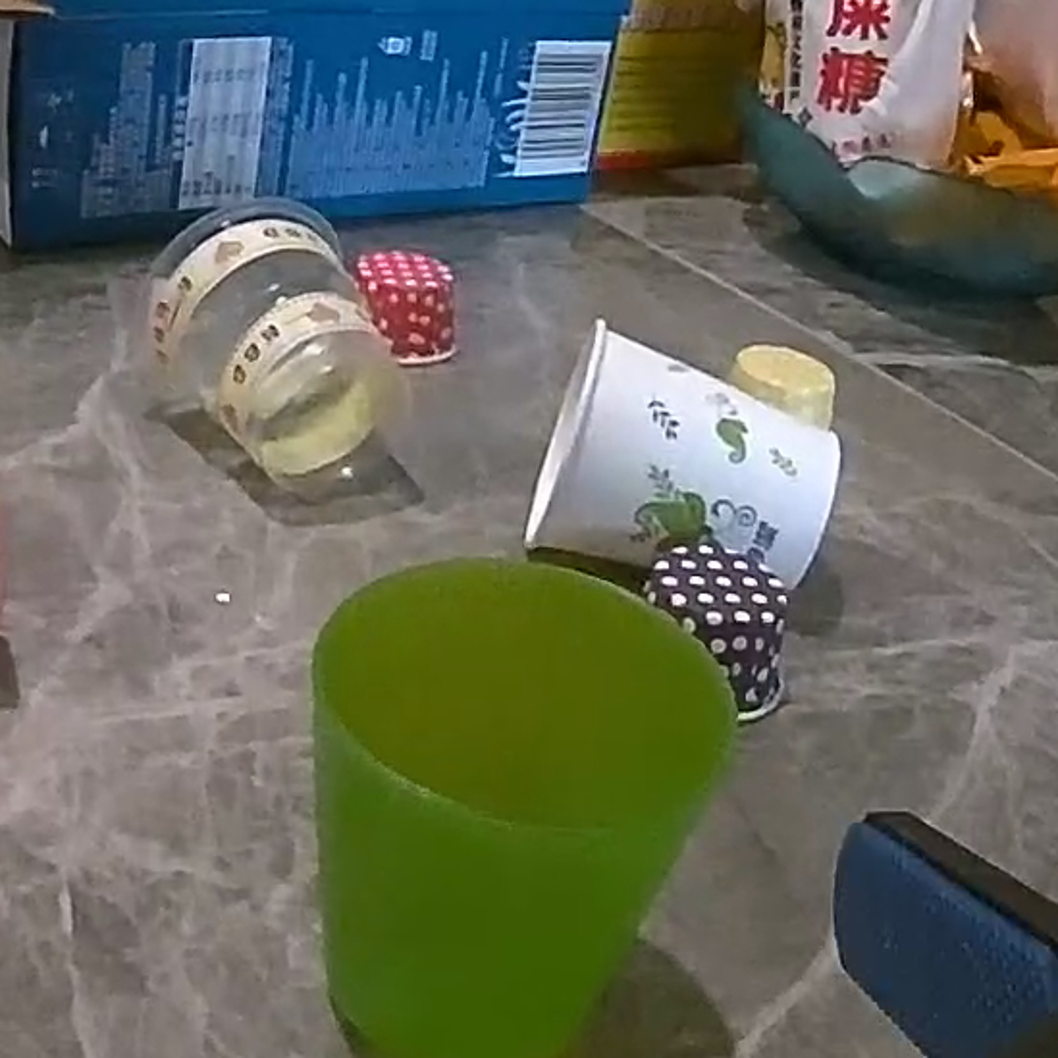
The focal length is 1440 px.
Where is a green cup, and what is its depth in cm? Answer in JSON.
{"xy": [523, 742], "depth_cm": 28.1}
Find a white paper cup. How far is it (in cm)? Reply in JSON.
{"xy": [661, 455], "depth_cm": 40.3}
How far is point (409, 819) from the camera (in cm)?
22.9
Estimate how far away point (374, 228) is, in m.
0.672
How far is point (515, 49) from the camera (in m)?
0.673
